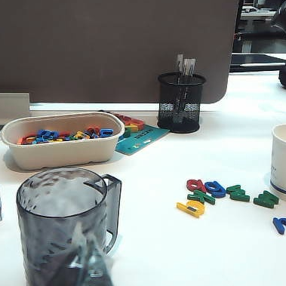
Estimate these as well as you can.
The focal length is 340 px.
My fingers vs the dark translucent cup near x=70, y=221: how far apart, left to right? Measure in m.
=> 0.029 m left
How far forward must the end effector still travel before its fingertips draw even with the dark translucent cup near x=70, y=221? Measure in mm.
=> 113 mm
